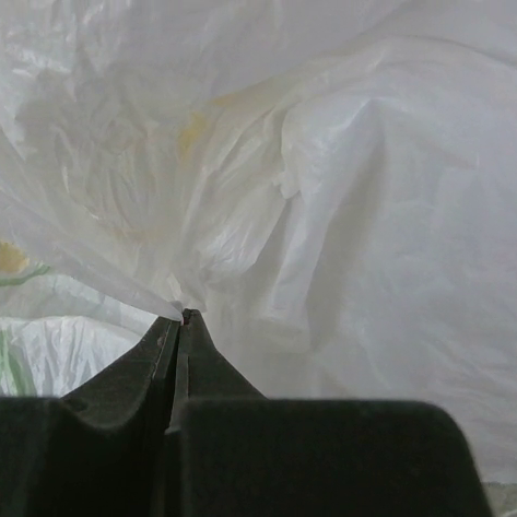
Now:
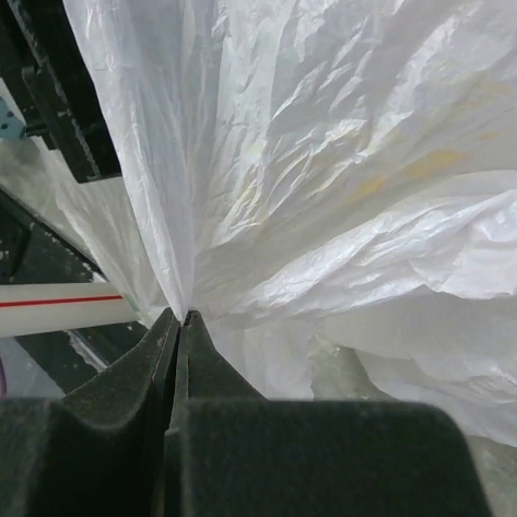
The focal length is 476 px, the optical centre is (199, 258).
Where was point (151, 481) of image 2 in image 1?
on the gripper
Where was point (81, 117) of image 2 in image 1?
moved
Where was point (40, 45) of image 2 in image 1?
moved
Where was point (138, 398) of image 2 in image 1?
on the gripper
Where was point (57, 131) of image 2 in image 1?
moved
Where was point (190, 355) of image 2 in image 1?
on the gripper
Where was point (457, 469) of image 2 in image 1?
on the gripper
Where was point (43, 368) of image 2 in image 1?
out of view
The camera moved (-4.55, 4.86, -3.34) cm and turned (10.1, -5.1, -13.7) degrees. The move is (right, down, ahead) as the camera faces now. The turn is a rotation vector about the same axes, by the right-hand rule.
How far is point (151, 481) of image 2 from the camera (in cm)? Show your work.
Match in image 1: it moves with the camera, so can't triangulate
Estimated depth ≈ 6.2 cm
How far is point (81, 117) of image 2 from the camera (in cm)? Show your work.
Match in image 1: it moved, so can't triangulate
Estimated depth ≈ 16.3 cm
